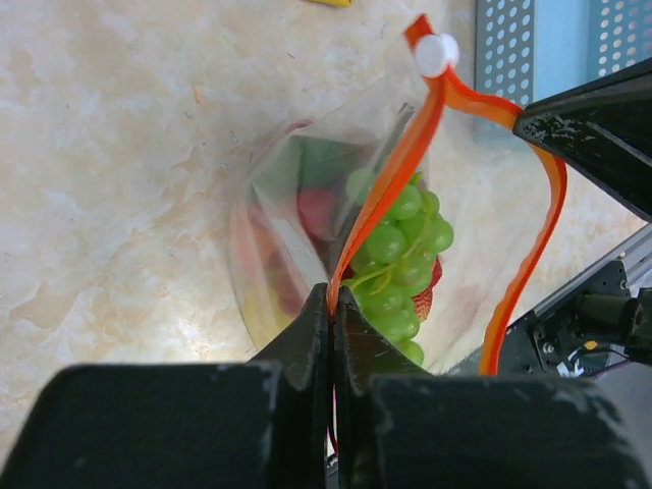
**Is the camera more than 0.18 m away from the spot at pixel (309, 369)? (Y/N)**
N.

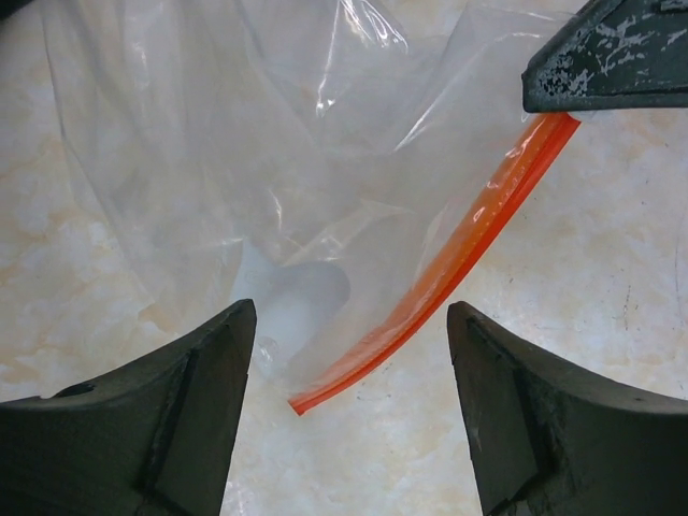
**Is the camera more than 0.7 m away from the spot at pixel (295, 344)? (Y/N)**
N.

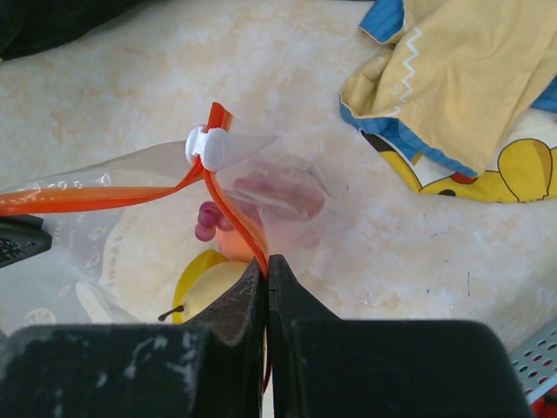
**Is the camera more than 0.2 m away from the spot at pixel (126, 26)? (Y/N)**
Y.

